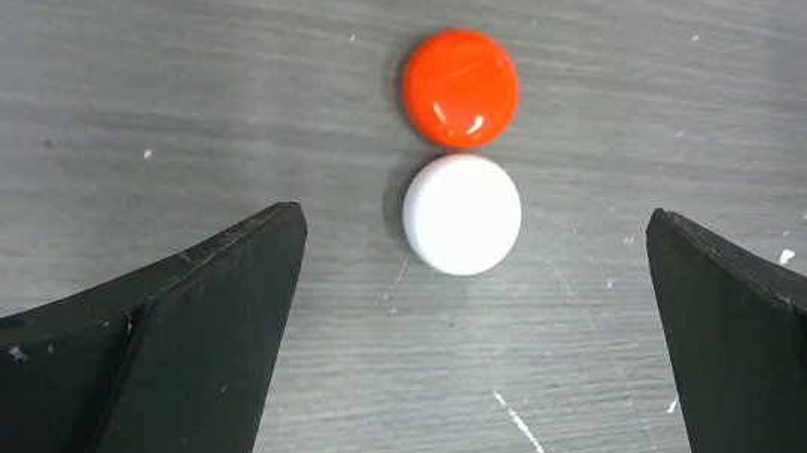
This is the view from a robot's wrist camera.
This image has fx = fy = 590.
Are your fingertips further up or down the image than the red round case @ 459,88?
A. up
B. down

B

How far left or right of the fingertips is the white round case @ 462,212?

Left 0.6 cm

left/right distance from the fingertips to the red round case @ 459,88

Left 0.7 cm

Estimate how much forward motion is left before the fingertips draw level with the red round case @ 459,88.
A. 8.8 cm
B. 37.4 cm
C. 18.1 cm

A

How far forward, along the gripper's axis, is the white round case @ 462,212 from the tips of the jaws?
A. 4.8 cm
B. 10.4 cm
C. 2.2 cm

A

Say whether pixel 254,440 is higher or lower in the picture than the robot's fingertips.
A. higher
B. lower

B

